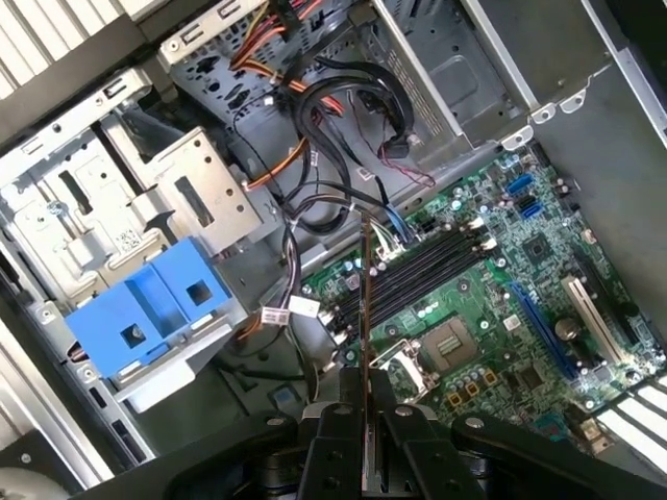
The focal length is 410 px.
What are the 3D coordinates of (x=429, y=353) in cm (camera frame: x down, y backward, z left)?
(8.9, -36.8, -8.6)

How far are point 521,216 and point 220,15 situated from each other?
0.280m

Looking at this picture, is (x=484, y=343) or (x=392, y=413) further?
(x=484, y=343)

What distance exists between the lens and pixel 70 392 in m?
0.218

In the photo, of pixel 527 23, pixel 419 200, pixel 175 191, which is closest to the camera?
pixel 175 191

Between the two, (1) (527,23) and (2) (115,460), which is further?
(1) (527,23)

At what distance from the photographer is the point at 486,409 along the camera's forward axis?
0.373 meters

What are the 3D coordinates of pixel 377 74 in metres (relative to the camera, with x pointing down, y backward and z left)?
(-0.114, -0.261, -0.028)

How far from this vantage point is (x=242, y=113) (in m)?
0.350

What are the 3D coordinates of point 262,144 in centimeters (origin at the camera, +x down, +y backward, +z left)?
(-10.0, -37.3, 6.5)

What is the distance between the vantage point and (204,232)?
0.217 m

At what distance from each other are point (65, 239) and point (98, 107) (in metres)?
0.072

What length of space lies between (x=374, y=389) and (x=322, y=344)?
242 mm

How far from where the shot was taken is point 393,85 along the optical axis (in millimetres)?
261

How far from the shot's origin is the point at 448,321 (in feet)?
1.190

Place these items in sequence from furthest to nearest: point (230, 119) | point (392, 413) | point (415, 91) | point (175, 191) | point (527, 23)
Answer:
point (230, 119)
point (527, 23)
point (415, 91)
point (175, 191)
point (392, 413)

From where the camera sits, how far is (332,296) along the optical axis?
36.5 cm

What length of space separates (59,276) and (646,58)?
0.319 meters

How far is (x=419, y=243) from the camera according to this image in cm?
35.8

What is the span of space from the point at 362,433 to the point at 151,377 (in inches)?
6.27

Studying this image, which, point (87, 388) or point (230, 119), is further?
point (230, 119)

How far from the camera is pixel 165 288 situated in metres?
0.210

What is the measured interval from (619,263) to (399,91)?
0.813 ft
